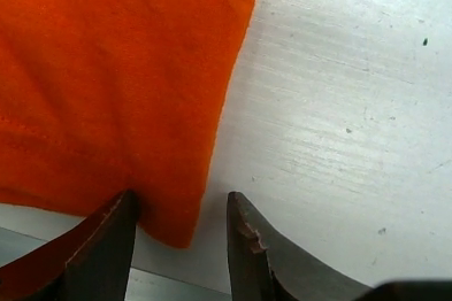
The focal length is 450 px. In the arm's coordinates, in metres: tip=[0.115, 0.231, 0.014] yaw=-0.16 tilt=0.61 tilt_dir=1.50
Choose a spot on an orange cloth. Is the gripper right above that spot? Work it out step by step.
Orange cloth: pixel (39, 26)
Going straight down, the gripper lands at: (180, 203)
Gap right in the image ≈ -0.039 m
Gap up in the image ≈ 0.056 m
Image right, in the arm's axes = (cos(yaw), sin(yaw)) = (cos(-0.16), sin(-0.16)) = (0.987, -0.159)
Image up, in the arm's axes = (-sin(yaw), cos(yaw)) = (0.159, 0.987)
Move = gap right · image right + gap up · image up = -0.039 · (0.987, -0.159) + 0.056 · (0.159, 0.987) = (-0.030, 0.061) m
Goal = tip + move = (0.115, 0.231) + (-0.030, 0.061) = (0.085, 0.292) m
Length of the move = √((-0.030)² + 0.061²) = 0.068 m
Lined up (within 0.02 m)? 0.068 ≥ 0.02, so no
